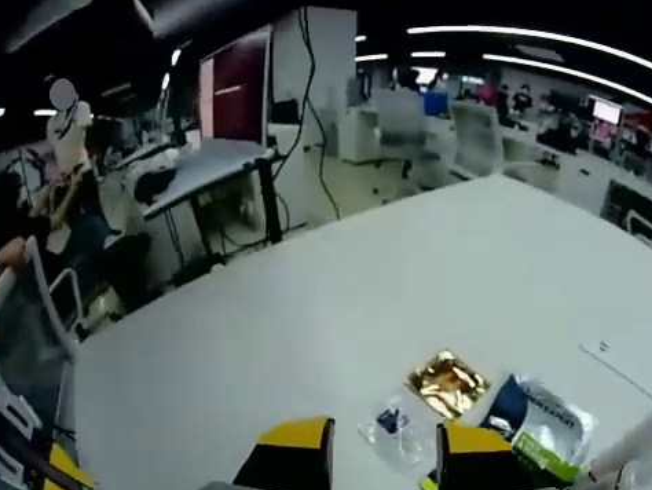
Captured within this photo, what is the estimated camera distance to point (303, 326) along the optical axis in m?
0.322

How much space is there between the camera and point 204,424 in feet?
0.723

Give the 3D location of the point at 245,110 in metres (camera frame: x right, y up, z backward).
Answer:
(-0.162, 0.260, -0.506)

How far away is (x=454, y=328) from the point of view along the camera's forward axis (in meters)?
0.295

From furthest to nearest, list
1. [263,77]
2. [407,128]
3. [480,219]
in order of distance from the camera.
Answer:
[407,128] > [480,219] > [263,77]

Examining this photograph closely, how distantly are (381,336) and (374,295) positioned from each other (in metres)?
0.069

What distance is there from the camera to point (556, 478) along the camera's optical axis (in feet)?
0.389

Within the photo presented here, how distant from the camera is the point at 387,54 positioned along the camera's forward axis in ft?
13.881

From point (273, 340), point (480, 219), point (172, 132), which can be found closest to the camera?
point (273, 340)

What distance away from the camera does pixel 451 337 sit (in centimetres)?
28.4

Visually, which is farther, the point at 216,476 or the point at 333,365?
the point at 333,365

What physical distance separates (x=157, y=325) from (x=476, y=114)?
1.760m

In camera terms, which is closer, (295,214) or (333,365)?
(333,365)

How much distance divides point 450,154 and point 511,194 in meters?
1.592

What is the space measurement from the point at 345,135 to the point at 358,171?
540mm

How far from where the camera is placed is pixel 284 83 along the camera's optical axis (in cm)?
389.4

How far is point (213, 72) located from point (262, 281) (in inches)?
20.26

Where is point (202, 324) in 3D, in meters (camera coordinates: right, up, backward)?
(-0.161, -0.094, -0.341)

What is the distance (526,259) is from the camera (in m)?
0.401

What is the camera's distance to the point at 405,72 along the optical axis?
170.50 inches

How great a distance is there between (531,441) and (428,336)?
0.521ft

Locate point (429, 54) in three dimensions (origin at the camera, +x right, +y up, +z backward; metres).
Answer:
(1.584, 3.417, -4.055)

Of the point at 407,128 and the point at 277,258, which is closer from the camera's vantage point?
the point at 277,258
